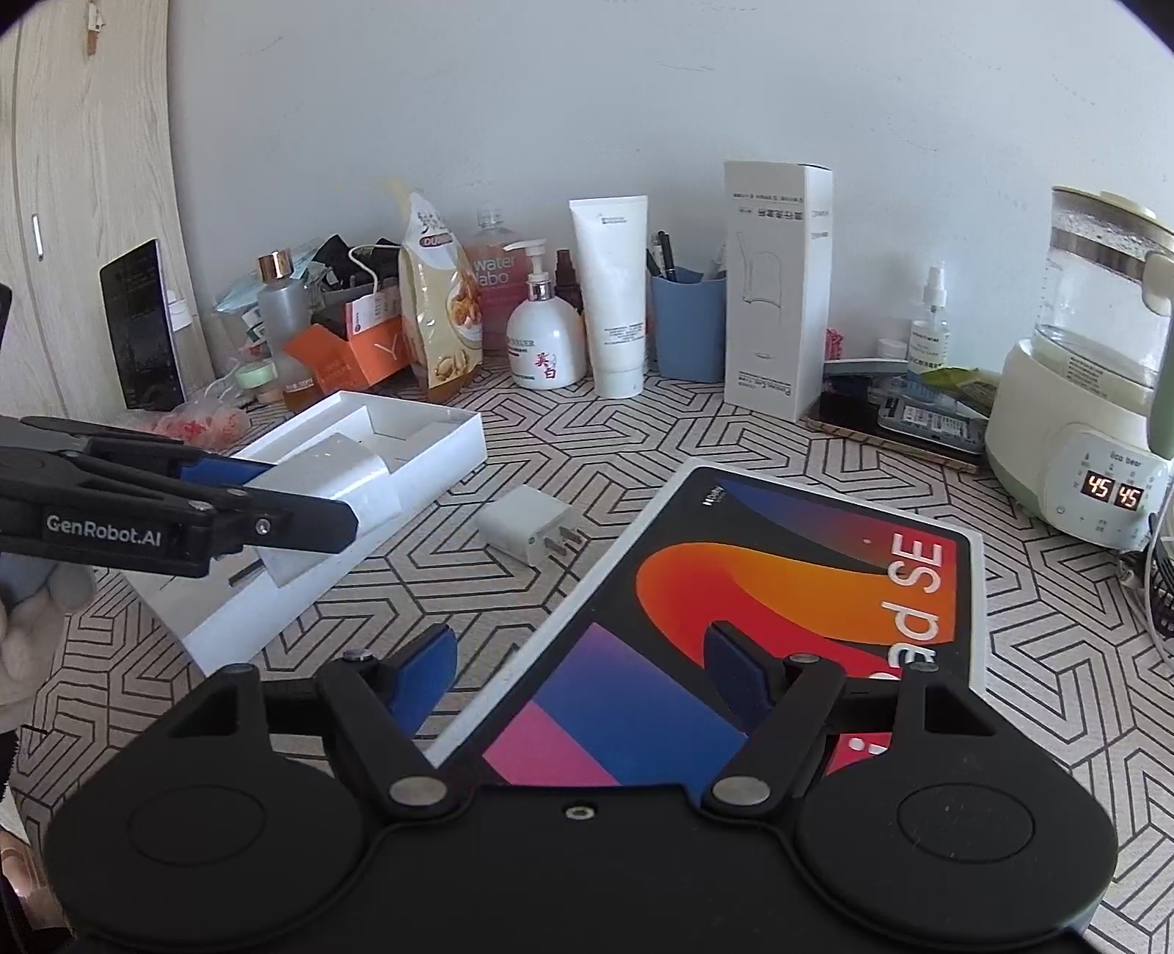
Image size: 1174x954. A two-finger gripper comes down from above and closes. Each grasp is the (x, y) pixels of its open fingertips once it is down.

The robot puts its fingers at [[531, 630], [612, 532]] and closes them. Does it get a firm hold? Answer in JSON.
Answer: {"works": false, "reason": "misses"}

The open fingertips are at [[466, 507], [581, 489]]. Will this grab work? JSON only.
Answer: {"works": false, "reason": "misses"}

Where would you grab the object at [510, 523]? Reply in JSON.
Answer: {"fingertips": [[464, 544], [592, 525]]}

